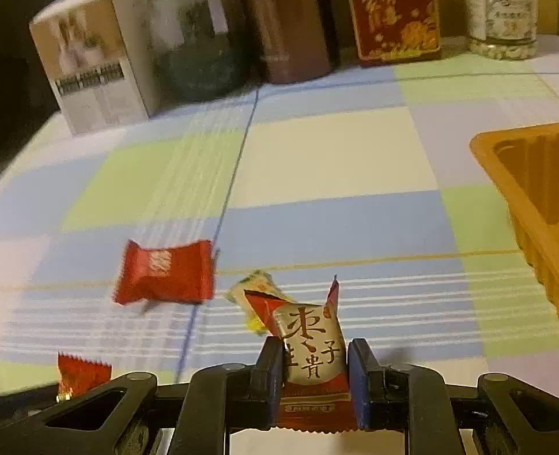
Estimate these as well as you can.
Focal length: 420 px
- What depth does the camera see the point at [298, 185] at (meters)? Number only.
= 0.355
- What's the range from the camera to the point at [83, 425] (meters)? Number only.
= 0.072
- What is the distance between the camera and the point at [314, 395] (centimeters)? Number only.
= 12.6
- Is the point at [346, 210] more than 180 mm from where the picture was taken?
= Yep.
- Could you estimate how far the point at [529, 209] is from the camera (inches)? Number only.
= 7.1
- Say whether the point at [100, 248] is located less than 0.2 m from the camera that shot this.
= Nope.
